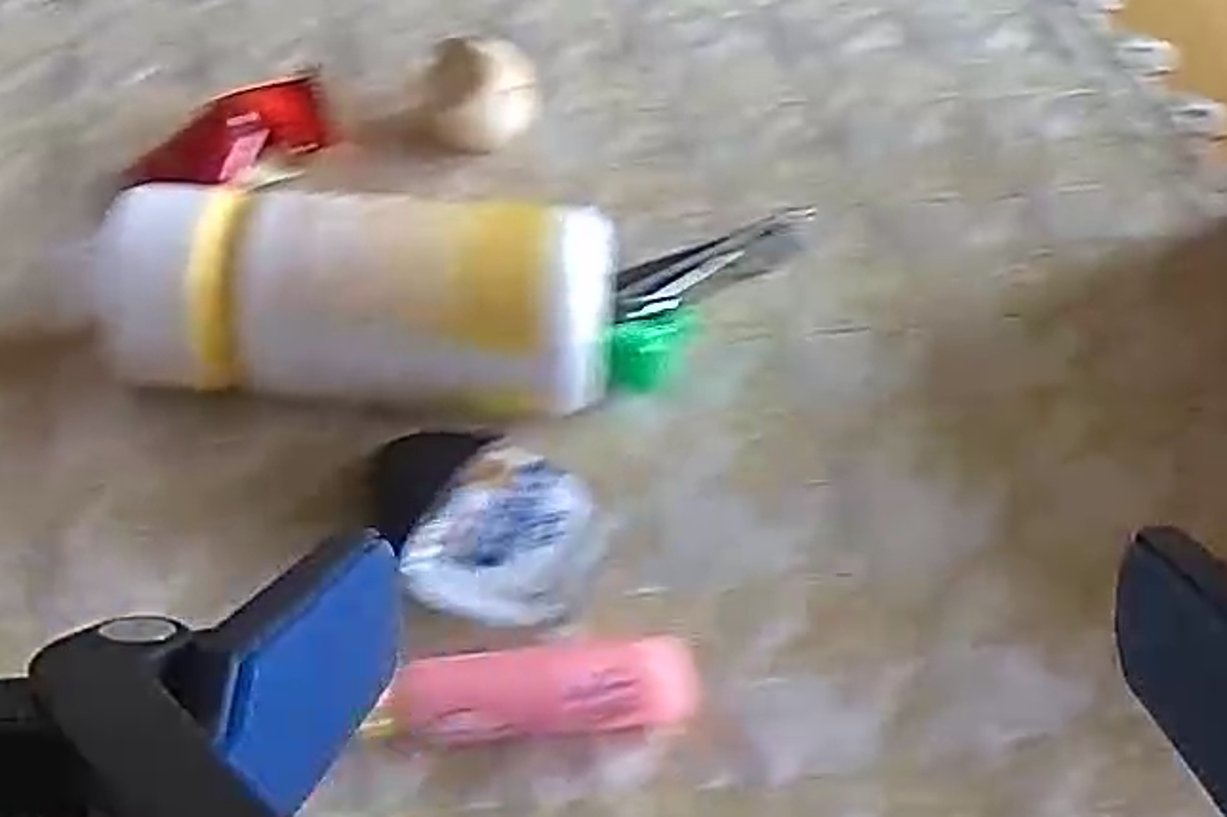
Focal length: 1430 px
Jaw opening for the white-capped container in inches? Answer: ~1.7 inches.
